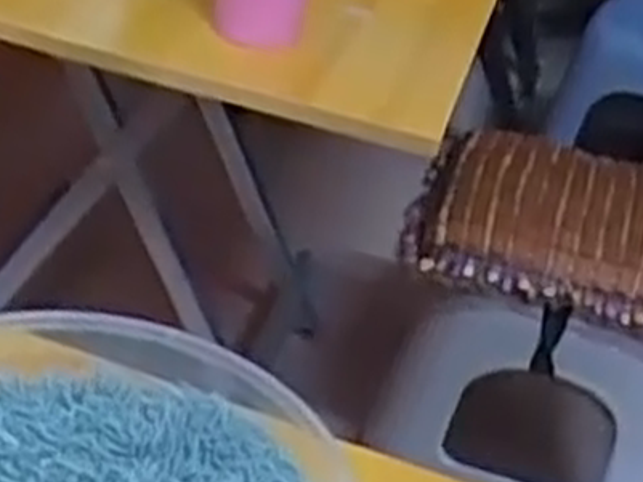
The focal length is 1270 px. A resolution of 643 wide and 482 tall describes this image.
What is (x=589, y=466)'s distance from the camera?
3.954 feet

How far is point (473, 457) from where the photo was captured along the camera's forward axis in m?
1.21

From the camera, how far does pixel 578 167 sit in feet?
4.07

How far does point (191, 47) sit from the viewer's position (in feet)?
3.49

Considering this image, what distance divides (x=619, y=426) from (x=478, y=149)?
0.30 meters

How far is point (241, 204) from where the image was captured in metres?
1.53

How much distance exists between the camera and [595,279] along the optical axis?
3.703ft

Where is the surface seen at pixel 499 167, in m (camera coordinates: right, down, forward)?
(0.169, -0.069, 1.226)

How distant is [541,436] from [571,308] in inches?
5.95

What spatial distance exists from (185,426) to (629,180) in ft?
2.56

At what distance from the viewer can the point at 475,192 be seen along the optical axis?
1.20 meters

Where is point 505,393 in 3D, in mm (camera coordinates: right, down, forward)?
(168, 140, 1165)

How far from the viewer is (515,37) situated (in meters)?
2.46

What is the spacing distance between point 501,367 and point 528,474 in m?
0.13

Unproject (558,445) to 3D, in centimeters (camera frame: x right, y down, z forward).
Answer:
(22.3, 19.3, 119.5)

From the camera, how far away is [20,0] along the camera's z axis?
1.06 metres

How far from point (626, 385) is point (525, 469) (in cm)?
13.0
